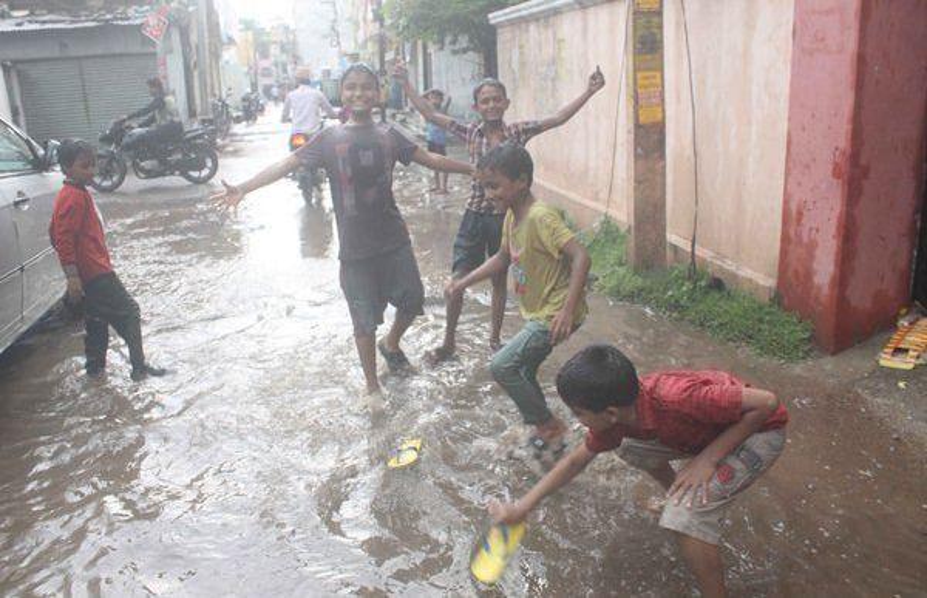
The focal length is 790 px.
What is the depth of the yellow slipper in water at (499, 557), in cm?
274.8
